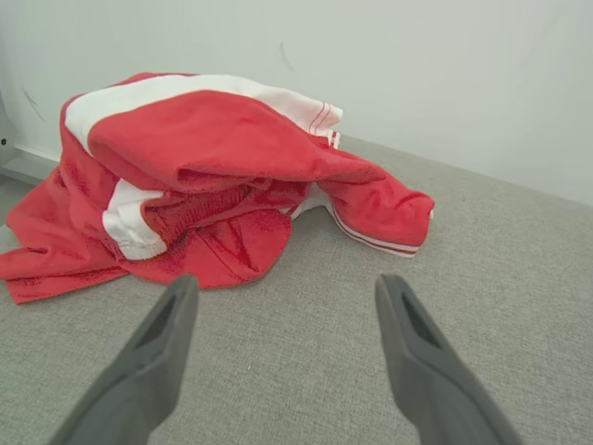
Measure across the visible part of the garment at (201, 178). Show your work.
True size ≈ 11.5 cm
Endpoints: (193, 75), (210, 286)
Apparent size = √((210 - 193)² + (286 - 75)²) = 212 px
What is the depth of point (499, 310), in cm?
27.0
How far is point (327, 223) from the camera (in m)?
0.316
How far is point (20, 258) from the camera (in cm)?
24.8
